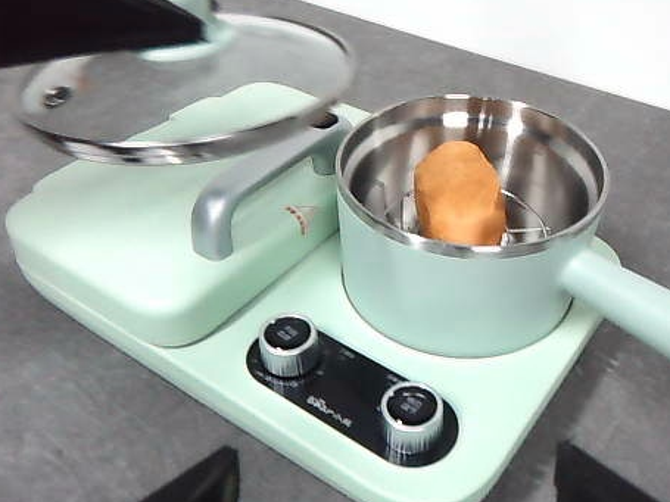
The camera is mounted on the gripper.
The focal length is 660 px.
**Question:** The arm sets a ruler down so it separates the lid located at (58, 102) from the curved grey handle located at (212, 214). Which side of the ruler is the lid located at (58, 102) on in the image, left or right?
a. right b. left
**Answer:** b

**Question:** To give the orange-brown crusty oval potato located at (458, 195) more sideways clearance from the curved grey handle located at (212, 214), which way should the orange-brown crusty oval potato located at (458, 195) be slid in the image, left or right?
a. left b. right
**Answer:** b

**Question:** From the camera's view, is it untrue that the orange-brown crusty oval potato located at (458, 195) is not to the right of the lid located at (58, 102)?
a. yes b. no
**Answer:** a

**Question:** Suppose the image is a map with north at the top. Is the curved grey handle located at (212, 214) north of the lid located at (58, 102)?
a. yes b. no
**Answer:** b

